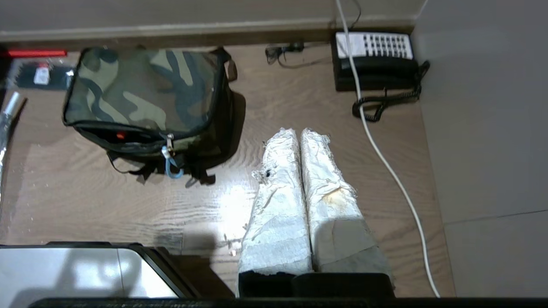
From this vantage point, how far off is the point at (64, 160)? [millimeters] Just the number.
729
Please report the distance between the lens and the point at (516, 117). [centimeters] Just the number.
43.1
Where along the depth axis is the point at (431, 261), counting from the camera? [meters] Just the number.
0.629
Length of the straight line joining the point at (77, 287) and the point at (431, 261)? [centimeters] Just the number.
67.5
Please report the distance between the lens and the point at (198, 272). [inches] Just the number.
24.8
